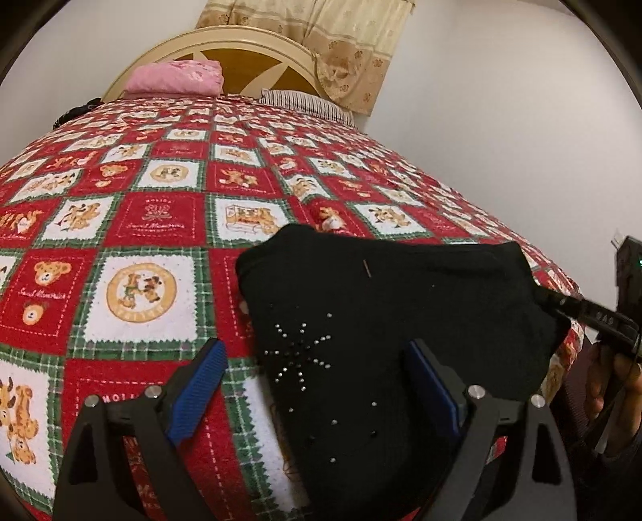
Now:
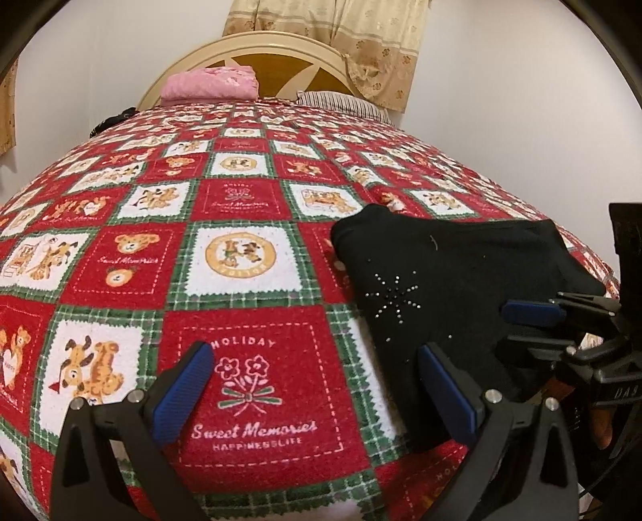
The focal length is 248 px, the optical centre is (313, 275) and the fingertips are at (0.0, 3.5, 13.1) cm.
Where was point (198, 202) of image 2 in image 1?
[114, 223]
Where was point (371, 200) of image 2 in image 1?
[305, 217]
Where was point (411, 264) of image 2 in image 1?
[327, 304]
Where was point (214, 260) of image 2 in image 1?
[114, 298]
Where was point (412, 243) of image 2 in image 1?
[332, 276]
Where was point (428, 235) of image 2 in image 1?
[360, 261]
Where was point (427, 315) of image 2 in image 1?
[340, 377]
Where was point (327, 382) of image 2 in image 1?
[214, 451]
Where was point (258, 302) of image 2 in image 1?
[148, 354]
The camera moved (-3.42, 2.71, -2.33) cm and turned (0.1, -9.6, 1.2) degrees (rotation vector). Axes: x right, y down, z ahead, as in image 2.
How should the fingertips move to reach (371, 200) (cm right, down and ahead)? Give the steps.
Same point in image 1: (305, 217)
Lens distortion: too large to triangulate
Depth ≈ 27.2 cm
Right of the camera ≈ 6.7 cm
Down from the camera ≈ -8.6 cm
From the fingertips = (right, down, depth) - fingertips = (6.7, -8.6, 27.2) - (0.0, 3.5, 13.1) = (6.7, -12.1, 14.1) cm
Between the fingers? no
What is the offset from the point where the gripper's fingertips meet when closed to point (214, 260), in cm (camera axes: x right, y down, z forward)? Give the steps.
Same point in image 1: (114, 298)
Lens distortion: too large to triangulate
Depth ≈ 15.6 cm
Right of the camera ≈ -6.6 cm
Down from the camera ≈ -1.0 cm
From the fingertips = (right, down, depth) - fingertips = (-6.6, -1.0, 15.6) - (0.0, 3.5, 13.1) = (-6.6, -4.5, 2.5) cm
Between the fingers? no
